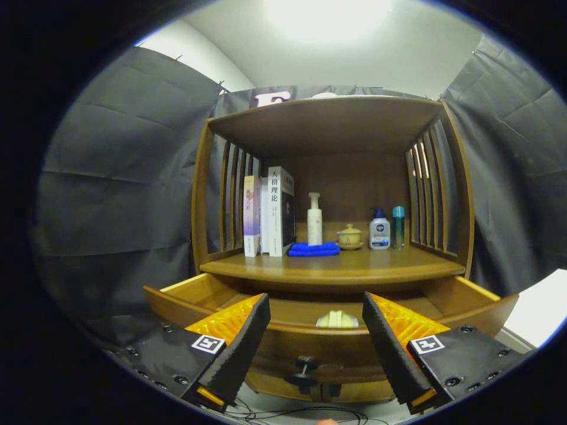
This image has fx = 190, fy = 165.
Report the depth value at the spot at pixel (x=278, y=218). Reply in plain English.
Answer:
The estimated depth of the spot at pixel (x=278, y=218) from the camera is 490 mm.
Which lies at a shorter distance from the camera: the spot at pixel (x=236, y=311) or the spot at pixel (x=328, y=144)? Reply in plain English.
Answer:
Comparing the spot at pixel (x=236, y=311) with the spot at pixel (x=328, y=144), the nearer to the camera is the spot at pixel (x=236, y=311).
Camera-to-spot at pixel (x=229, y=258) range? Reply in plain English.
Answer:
Looking through the camera, the spot at pixel (x=229, y=258) is about 461 mm away.
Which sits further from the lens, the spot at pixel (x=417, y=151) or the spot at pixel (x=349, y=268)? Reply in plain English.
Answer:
Comparing the spot at pixel (x=349, y=268) with the spot at pixel (x=417, y=151), the object at greater depth is the spot at pixel (x=417, y=151).
